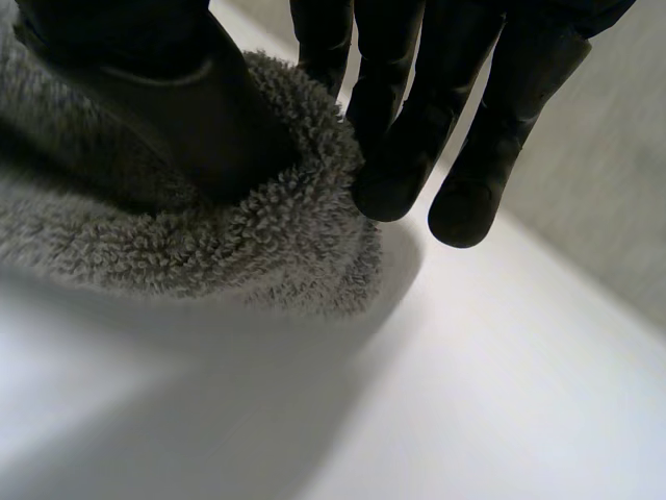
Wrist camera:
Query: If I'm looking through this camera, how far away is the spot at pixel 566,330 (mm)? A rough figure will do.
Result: It's roughly 451 mm from the lens.
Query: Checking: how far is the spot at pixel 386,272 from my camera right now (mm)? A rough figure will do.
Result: Its depth is about 408 mm.
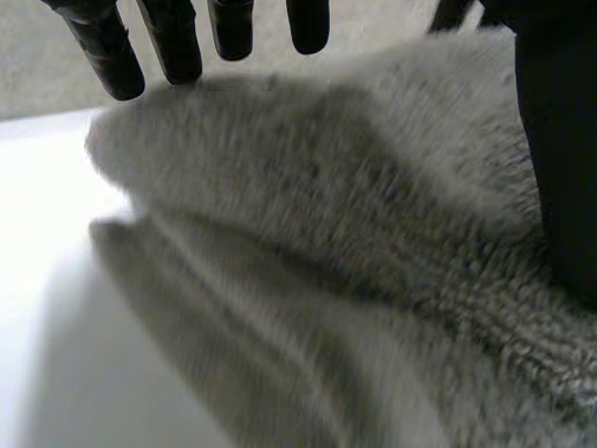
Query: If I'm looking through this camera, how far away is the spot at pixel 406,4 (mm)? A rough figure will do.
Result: It's roughly 728 mm from the lens.
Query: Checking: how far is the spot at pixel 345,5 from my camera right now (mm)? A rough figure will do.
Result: Its depth is about 688 mm.
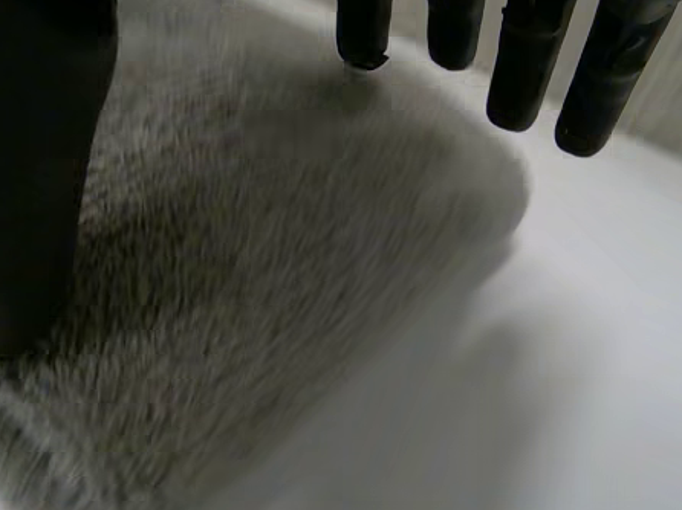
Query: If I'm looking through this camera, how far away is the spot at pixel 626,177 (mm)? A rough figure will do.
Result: It's roughly 511 mm from the lens.
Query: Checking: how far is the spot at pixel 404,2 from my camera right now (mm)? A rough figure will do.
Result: Its depth is about 721 mm.
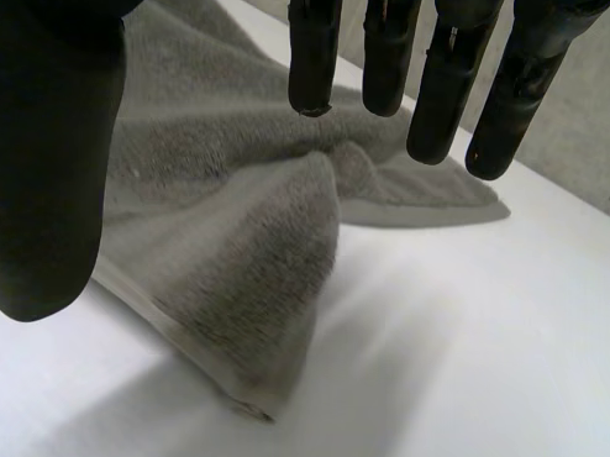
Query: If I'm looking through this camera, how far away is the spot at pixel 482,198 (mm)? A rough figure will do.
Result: It's roughly 498 mm from the lens.
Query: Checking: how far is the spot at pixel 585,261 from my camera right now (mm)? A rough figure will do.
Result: Its depth is about 485 mm.
